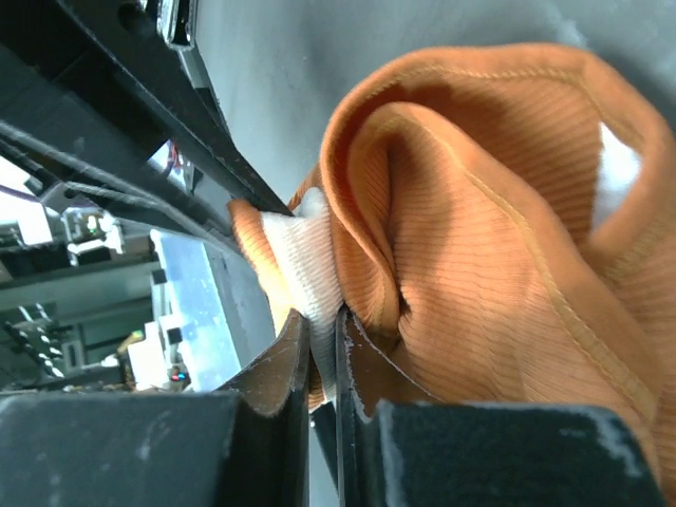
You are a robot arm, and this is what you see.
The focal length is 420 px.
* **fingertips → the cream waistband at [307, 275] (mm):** 37
